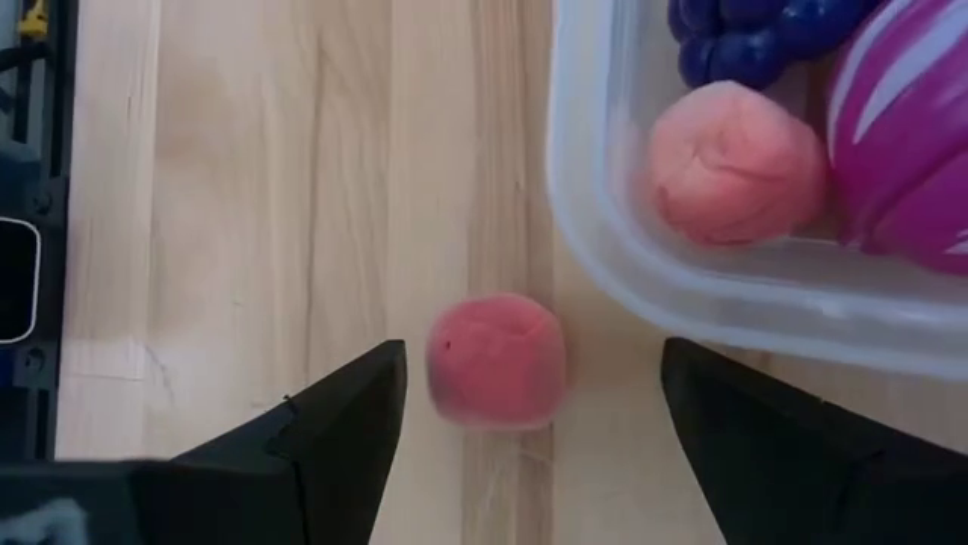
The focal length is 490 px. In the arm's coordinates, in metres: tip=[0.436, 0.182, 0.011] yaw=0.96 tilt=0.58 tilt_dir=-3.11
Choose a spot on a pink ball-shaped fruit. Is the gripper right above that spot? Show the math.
Pink ball-shaped fruit: at (498, 361)
Going straight down, the gripper lands at: (532, 358)
Offset right in the picture ≈ -0.005 m
Offset up in the picture ≈ 0.000 m
Picture right, in the arm's axes = (cos(yaw), sin(yaw)) = (cos(0.96), sin(0.96)) = (0.574, 0.819)
Picture up, in the arm's axes = (-sin(yaw), cos(yaw)) = (-0.819, 0.574)
Move = offset right · picture right + offset up · picture up = -0.005 · (0.574, 0.819) + 0.000 · (-0.819, 0.574) = (-0.003, -0.004) m
Goal = tip + move = (0.436, 0.182) + (-0.003, -0.004) = (0.433, 0.178) m
Distance to move = √((-0.003)² + (-0.004)²) = 0.005 m
Lined up (within 0.02 m)? 0.005 < 0.02, so yes
